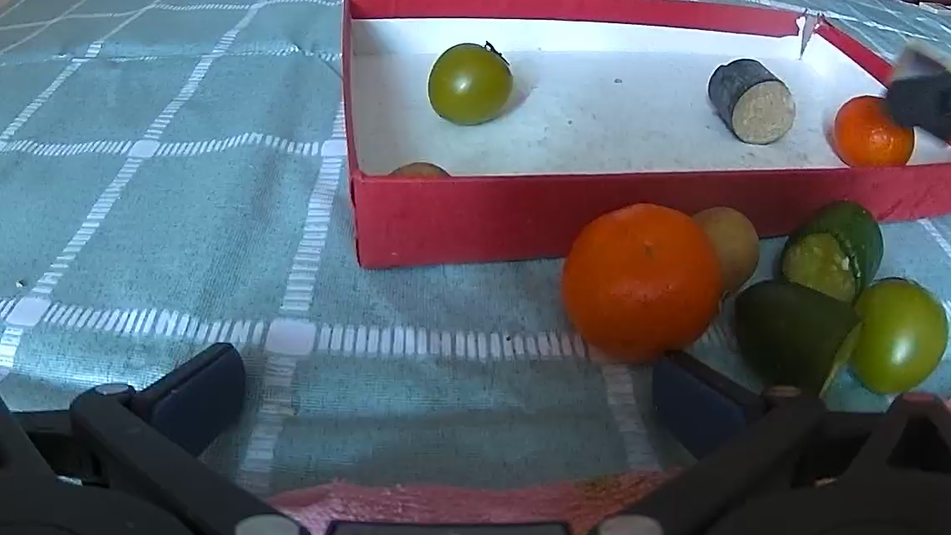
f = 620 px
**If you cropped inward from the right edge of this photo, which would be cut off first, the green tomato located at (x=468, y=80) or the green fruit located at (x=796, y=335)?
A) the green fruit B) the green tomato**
A

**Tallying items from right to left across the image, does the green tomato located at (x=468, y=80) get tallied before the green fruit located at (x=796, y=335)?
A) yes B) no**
B

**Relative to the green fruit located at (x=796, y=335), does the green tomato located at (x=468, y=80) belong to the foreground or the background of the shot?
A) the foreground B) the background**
B

